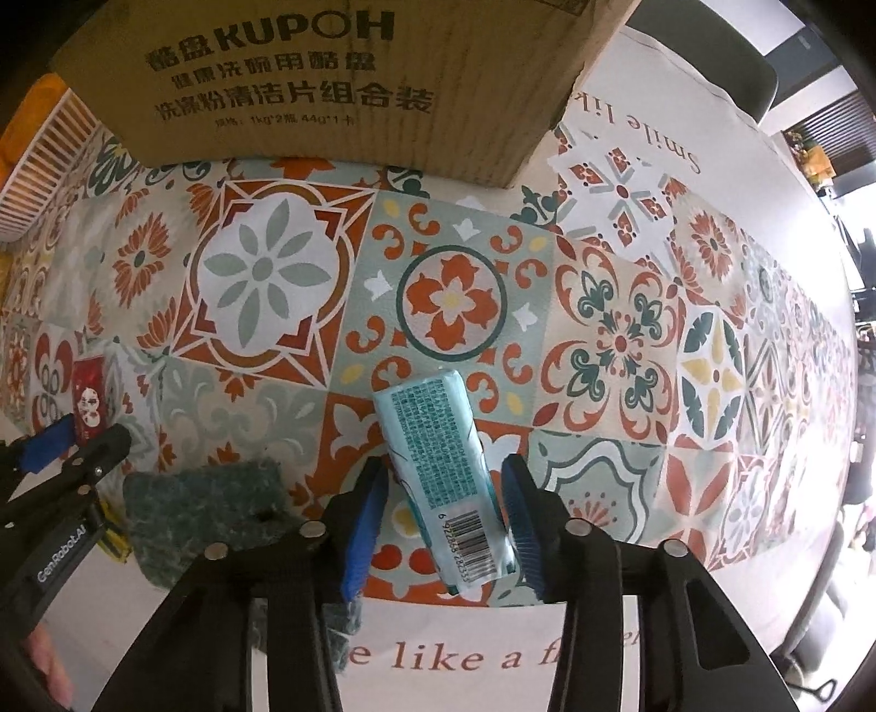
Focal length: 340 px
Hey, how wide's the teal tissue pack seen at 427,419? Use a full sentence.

The width of the teal tissue pack seen at 427,419 is 25 millimeters.

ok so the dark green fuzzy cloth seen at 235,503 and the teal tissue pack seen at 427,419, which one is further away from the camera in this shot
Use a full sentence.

Between the dark green fuzzy cloth seen at 235,503 and the teal tissue pack seen at 427,419, the more distant from the lens is the dark green fuzzy cloth.

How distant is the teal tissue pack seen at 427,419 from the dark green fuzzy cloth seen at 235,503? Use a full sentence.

Measured point to point, the dark green fuzzy cloth seen at 235,503 and the teal tissue pack seen at 427,419 are 94 millimeters apart.

